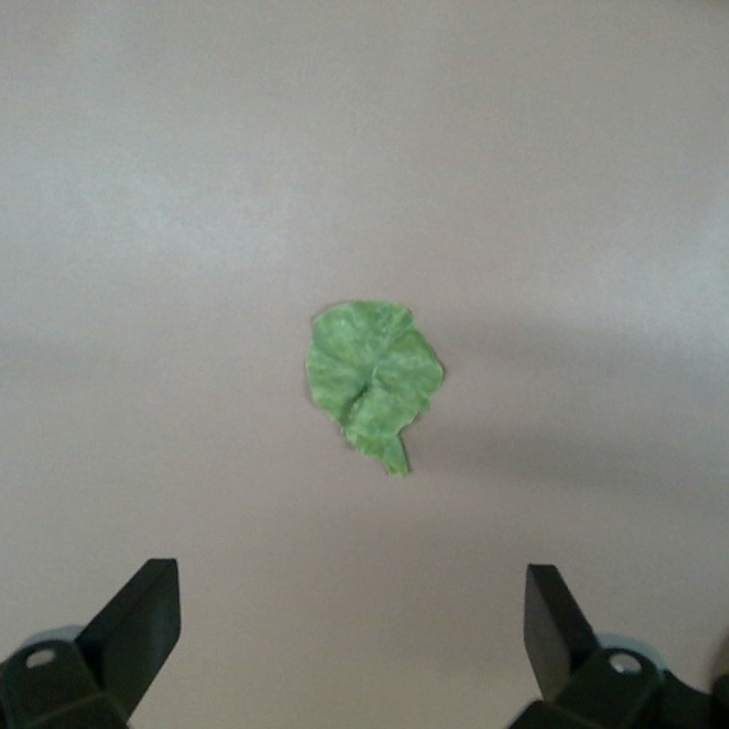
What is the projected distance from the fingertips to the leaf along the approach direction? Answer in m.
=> roughly 0.328 m
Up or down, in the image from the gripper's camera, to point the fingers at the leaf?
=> up
